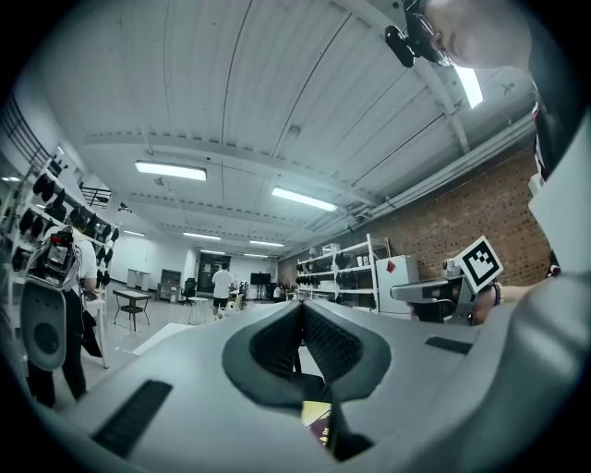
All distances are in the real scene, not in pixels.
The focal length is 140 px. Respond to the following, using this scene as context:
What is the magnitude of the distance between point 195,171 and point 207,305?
4830mm

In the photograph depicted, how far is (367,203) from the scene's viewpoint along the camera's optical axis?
2.761m

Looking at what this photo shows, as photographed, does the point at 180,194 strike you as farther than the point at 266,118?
Yes

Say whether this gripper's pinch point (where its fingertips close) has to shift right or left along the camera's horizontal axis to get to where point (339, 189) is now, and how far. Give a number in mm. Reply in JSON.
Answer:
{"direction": "right", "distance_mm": 724}

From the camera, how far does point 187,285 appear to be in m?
4.080

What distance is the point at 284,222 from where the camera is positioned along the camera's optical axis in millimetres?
3894

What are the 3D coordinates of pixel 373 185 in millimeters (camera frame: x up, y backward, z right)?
(958, -2410, 1468)

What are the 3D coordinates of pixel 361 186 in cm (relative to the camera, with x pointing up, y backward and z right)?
(93.9, -246.5, 123.5)

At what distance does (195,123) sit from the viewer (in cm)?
121.0

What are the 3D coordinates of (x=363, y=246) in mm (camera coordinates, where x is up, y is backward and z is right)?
(-216, -2507, 1259)

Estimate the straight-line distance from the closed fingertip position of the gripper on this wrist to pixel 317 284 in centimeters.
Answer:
377.1

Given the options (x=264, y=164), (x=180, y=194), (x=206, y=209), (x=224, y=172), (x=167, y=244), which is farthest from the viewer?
(x=167, y=244)

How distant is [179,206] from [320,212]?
345.9cm

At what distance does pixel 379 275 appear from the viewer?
207.3cm

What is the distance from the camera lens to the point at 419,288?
0.568 ft

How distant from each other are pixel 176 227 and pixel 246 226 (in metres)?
2.552

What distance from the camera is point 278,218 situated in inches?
150.36

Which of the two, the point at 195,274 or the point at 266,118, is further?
the point at 195,274

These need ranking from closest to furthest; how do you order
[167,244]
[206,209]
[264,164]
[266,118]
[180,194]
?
[266,118] → [264,164] → [180,194] → [206,209] → [167,244]

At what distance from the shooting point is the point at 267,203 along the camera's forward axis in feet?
10.145

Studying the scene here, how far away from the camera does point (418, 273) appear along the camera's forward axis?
1.905m

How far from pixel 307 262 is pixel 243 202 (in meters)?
2.476

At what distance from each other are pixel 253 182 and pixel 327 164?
1328mm

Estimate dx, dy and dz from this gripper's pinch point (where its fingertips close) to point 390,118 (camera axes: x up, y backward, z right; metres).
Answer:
(1.441, -1.074, 1.098)

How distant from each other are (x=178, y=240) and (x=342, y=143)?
225.49 inches

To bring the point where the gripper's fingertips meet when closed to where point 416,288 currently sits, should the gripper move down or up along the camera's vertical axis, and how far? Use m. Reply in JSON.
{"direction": "down", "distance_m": 0.034}
